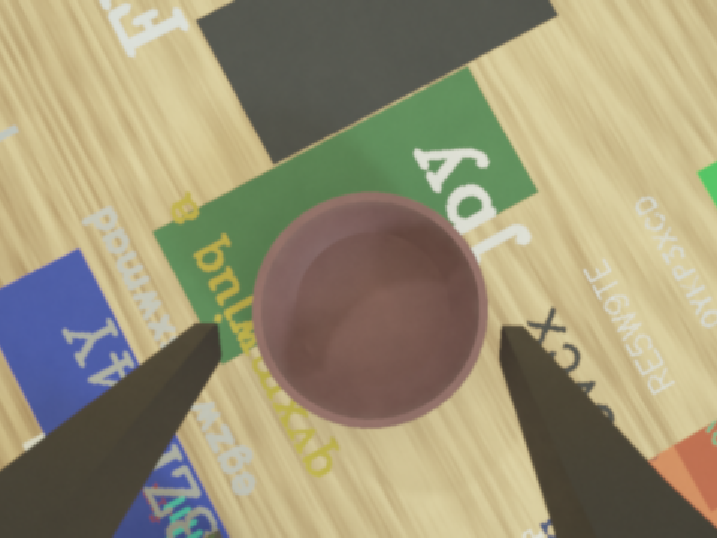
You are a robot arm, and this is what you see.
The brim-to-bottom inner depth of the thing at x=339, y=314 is 3 cm.
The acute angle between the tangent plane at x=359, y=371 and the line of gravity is 90 deg.
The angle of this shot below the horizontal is 85 deg.
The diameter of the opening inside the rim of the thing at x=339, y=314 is 9 cm.
